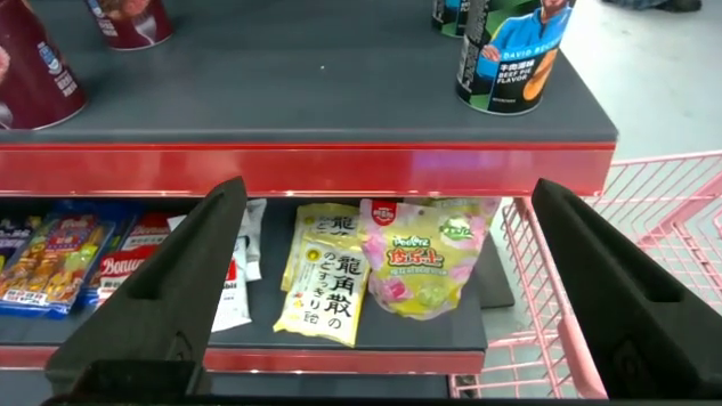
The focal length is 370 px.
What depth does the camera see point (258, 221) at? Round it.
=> I'd estimate 72cm.
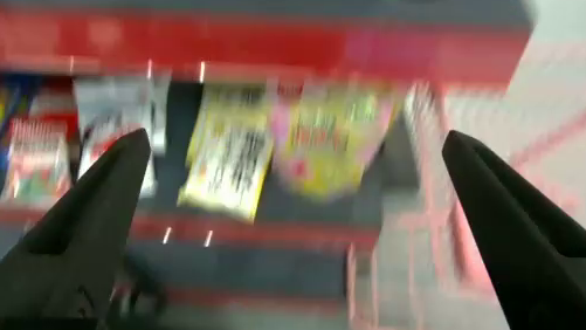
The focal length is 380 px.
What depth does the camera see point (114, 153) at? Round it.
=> I'd estimate 10cm.
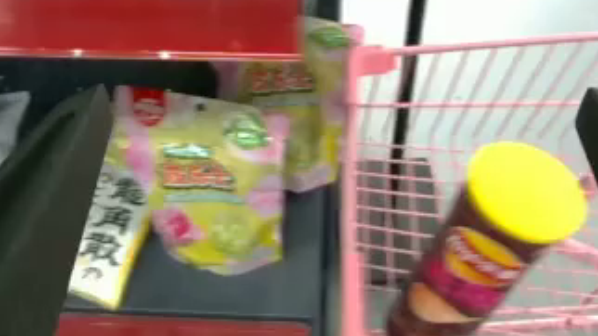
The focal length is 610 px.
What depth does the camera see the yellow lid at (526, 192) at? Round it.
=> I'd estimate 37cm.
